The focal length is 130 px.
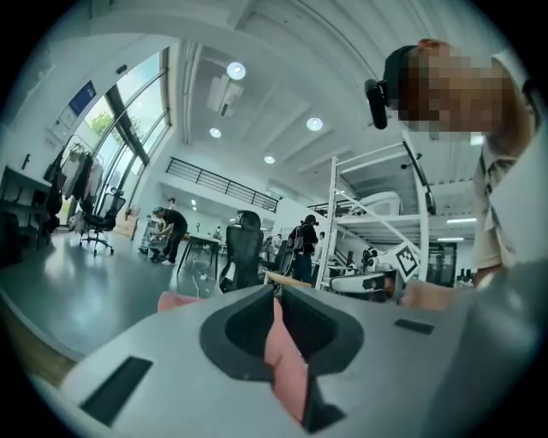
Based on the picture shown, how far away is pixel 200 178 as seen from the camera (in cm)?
571.6

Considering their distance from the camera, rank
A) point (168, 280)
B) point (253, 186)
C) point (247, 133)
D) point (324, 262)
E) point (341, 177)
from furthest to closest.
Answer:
point (253, 186) > point (247, 133) > point (168, 280) > point (341, 177) > point (324, 262)

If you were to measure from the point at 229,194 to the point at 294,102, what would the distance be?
16.852 feet

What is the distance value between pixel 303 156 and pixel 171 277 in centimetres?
754.7

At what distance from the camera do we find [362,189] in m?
1.178

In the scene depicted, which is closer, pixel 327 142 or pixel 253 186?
pixel 327 142

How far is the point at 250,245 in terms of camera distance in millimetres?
1164

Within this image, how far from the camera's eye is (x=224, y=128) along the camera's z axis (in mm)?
5312

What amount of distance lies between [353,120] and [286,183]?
7040 mm

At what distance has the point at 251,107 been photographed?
4.282m

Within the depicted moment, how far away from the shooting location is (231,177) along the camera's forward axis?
6561 mm

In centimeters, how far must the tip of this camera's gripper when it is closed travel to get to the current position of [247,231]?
112.6

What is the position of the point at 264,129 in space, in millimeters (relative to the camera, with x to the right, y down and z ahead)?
(-506, -4309, 5442)

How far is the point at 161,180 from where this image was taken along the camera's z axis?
15.157ft

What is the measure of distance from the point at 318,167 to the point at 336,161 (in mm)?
7079

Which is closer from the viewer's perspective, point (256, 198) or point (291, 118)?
point (291, 118)

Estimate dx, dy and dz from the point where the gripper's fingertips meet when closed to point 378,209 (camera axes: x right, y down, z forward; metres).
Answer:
(0.730, -0.126, 0.660)

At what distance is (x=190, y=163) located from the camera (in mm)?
5406

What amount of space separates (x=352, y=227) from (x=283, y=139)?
640.4 centimetres

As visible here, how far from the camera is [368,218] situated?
75.4 cm

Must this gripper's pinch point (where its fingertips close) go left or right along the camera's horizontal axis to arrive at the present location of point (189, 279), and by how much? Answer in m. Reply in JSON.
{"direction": "left", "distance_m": 1.482}

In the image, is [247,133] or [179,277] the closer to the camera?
[179,277]

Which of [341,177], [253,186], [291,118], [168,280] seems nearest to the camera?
[341,177]

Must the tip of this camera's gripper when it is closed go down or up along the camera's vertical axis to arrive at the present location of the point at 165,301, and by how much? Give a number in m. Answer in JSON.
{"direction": "down", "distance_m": 0.317}

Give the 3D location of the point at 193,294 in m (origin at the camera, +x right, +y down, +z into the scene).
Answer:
(-1.105, 1.024, 1.432)

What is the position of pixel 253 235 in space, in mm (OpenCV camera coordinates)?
(-198, 150, 1163)

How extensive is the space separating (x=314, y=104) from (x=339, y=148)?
5657 mm
